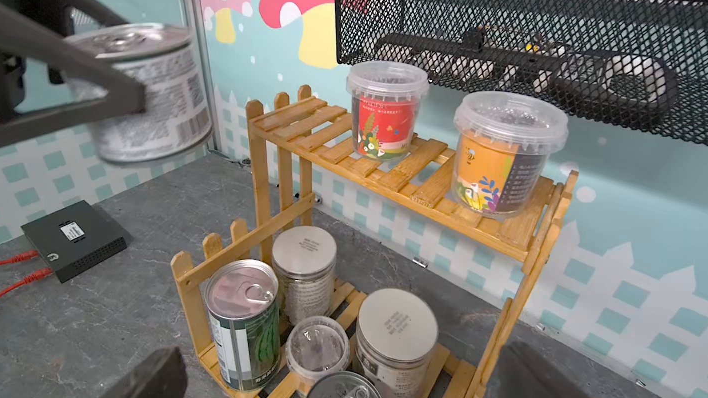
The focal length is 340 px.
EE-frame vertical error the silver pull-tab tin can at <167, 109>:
35 mm up
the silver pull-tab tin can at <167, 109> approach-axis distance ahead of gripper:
130 mm
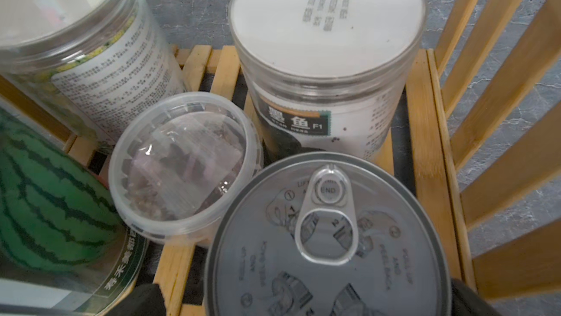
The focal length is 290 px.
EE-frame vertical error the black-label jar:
80 mm up
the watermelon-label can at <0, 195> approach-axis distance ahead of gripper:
16 mm
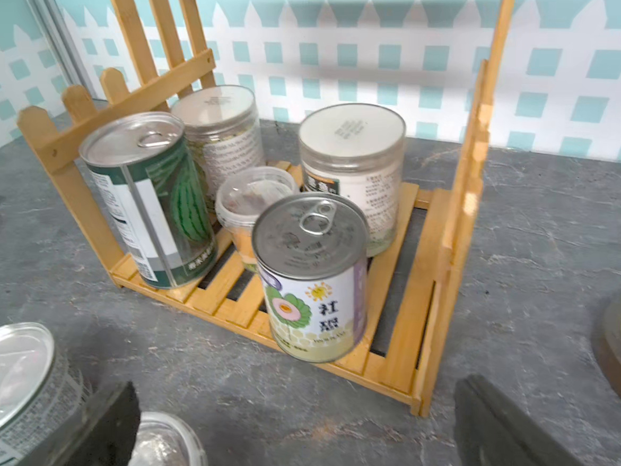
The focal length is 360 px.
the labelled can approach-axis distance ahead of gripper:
100 mm
